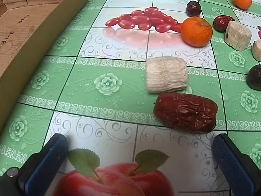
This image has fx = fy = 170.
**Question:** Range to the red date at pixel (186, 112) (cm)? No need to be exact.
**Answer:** The red date at pixel (186, 112) sits 10 centimetres from the camera.

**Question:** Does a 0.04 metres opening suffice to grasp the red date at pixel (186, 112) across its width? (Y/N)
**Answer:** Y

